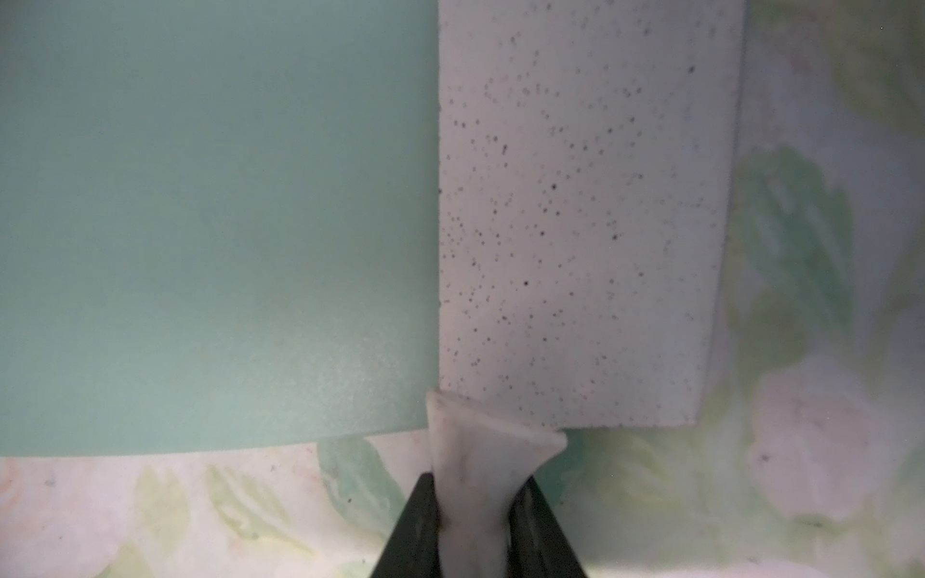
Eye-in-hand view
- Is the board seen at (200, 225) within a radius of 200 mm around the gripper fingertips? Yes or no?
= yes
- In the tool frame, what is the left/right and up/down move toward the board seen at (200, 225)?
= 73 mm left / 65 mm up
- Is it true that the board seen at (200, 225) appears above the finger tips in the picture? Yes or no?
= yes
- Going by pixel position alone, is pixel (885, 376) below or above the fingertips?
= above
